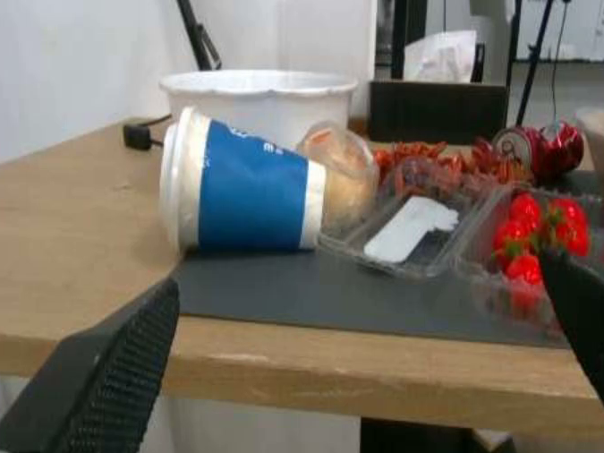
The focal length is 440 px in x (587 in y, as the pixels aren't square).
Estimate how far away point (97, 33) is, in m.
0.828
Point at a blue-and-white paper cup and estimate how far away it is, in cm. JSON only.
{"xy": [234, 192], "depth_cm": 31.4}
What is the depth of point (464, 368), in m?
0.230
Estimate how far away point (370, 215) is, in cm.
38.0
